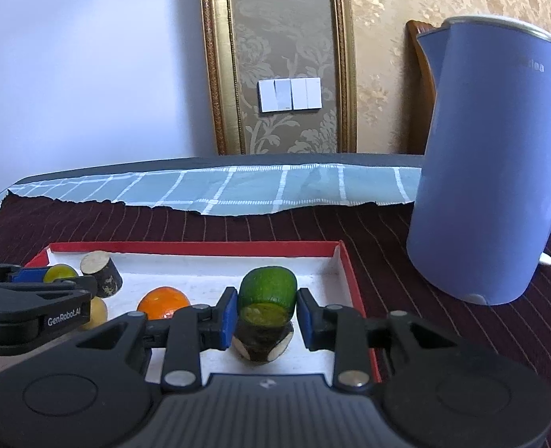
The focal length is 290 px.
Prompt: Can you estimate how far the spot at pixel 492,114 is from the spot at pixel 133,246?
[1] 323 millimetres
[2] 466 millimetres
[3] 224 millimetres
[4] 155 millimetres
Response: [1] 323 millimetres

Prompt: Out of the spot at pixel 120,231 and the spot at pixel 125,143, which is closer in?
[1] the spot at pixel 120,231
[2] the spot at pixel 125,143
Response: [1] the spot at pixel 120,231

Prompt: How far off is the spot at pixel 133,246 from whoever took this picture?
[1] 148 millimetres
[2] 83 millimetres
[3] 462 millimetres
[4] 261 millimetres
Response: [4] 261 millimetres

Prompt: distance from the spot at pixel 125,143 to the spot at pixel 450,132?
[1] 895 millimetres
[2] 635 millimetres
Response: [1] 895 millimetres

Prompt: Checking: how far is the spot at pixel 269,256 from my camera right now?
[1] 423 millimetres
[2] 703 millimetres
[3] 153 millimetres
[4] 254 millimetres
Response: [4] 254 millimetres

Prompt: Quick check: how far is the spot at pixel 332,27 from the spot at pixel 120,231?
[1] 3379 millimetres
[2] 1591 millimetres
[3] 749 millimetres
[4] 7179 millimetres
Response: [3] 749 millimetres

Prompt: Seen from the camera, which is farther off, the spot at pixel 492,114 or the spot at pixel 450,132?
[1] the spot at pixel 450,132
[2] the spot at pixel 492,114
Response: [1] the spot at pixel 450,132

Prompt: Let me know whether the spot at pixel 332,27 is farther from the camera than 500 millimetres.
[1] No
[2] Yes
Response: [2] Yes

